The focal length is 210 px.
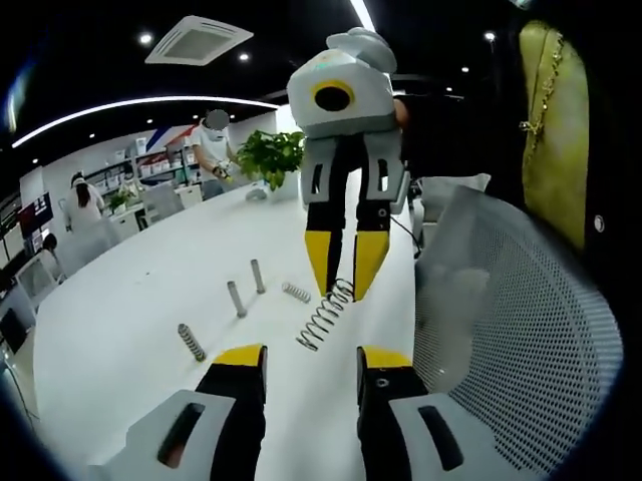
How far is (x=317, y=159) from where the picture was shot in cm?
16.1

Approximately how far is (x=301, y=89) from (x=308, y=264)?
0.328 m

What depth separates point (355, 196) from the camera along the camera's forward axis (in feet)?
2.806

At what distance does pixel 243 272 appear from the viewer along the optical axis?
1.322ft

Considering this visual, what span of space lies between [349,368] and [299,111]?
245mm

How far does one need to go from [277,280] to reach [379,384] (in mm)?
316

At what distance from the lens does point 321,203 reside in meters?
0.153

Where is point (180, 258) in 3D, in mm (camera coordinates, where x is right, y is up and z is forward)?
(-368, -24, 492)

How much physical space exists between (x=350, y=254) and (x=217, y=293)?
27.0 centimetres

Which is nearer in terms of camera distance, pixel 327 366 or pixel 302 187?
pixel 302 187

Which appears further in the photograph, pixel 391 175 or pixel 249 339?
pixel 249 339

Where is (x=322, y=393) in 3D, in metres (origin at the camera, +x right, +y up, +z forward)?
(0.007, -0.145, 0.178)

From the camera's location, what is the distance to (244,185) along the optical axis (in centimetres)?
159.6

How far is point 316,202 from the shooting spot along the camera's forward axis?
6.10 inches

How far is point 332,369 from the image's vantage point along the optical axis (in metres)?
0.204

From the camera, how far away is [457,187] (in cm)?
28.7

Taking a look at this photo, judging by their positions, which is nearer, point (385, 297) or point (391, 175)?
point (391, 175)
